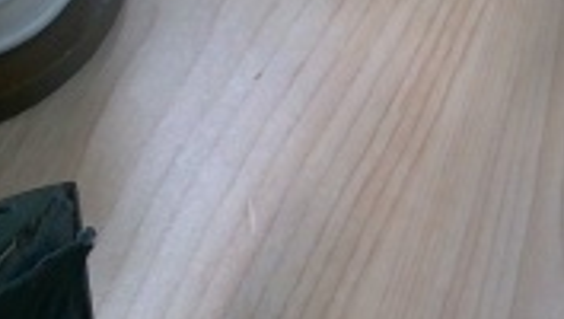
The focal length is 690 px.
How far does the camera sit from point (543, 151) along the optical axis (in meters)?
0.188

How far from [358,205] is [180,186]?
4.5cm

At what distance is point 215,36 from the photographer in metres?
0.193

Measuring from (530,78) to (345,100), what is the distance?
56 millimetres

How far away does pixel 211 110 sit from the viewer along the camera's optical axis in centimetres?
18.4

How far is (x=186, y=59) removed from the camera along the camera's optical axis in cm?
19.0

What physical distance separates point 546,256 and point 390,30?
0.252 ft

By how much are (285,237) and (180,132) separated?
38 millimetres

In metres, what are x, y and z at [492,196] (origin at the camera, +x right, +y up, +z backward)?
(0.056, -0.010, -0.181)

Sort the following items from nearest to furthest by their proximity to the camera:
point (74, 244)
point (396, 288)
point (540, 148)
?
1. point (74, 244)
2. point (396, 288)
3. point (540, 148)

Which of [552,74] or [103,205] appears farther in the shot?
[552,74]

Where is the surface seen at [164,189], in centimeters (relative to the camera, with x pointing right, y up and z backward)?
(-2.9, -0.8, -17.3)

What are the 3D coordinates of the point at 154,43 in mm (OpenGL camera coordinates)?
(-34, 31, -191)

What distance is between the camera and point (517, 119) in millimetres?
192

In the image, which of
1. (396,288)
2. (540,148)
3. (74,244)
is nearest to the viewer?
(74,244)

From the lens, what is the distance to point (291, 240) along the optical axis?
0.171m

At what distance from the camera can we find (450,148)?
0.610ft

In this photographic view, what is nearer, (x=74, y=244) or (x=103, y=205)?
(x=74, y=244)

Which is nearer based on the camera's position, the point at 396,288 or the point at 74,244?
the point at 74,244

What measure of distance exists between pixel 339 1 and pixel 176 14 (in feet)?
0.152

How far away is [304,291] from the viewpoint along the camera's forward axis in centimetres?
16.6

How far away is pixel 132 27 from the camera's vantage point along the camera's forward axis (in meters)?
0.192

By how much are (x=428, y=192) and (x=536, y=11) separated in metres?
0.072
